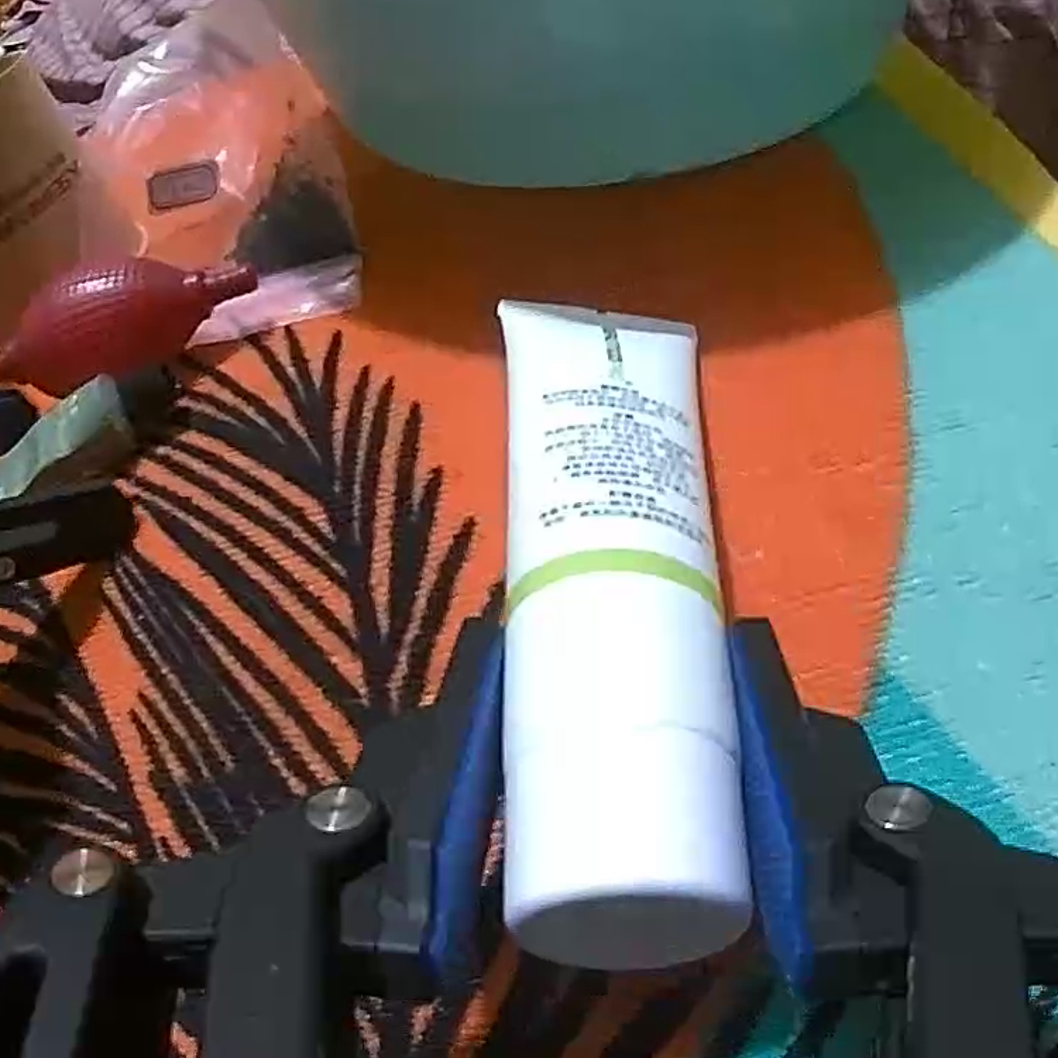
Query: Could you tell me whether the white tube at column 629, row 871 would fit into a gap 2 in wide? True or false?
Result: True
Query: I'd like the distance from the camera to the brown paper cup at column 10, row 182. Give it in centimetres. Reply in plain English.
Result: The brown paper cup at column 10, row 182 lies at roughly 21.8 cm from the camera.
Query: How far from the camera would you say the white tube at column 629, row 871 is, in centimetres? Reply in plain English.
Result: The white tube at column 629, row 871 lies at roughly 8.0 cm from the camera.
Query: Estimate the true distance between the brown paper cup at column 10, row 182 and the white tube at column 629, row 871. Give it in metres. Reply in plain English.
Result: Measured point to point, the brown paper cup at column 10, row 182 and the white tube at column 629, row 871 are 0.266 m apart.
